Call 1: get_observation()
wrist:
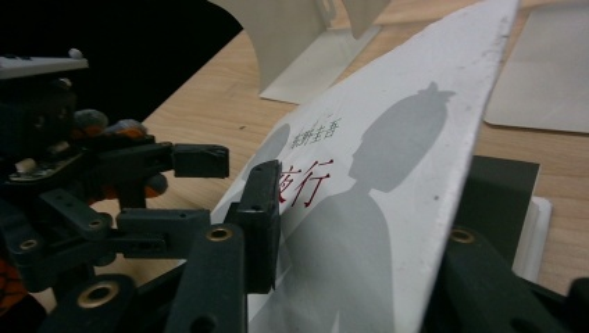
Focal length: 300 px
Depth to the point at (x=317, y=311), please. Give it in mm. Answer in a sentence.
Its depth is about 77 millimeters.
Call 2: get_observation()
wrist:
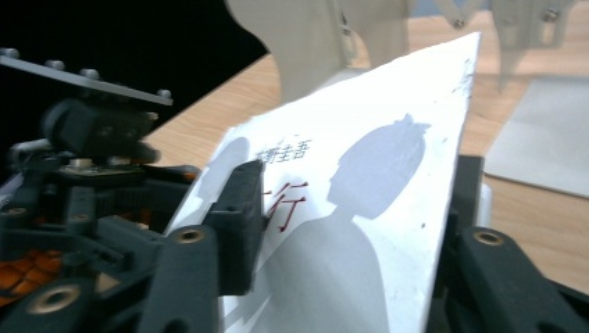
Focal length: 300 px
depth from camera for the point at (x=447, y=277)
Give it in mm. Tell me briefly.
Roughly 73 millimeters.
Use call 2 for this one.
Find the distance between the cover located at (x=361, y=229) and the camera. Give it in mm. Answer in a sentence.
The depth is 85 millimeters.
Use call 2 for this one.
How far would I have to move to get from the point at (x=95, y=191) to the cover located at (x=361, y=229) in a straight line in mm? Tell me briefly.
About 152 millimeters.
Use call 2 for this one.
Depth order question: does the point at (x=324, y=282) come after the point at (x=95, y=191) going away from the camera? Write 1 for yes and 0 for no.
0
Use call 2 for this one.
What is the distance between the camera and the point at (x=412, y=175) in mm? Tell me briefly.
About 86 millimeters.
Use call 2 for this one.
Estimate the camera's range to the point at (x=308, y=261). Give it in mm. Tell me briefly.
Estimated at 89 millimeters.
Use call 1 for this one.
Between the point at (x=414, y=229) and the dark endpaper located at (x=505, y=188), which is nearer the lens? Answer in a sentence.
The point at (x=414, y=229) is nearer.
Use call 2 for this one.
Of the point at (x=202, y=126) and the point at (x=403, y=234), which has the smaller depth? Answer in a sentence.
It looks like the point at (x=403, y=234) is nearer.
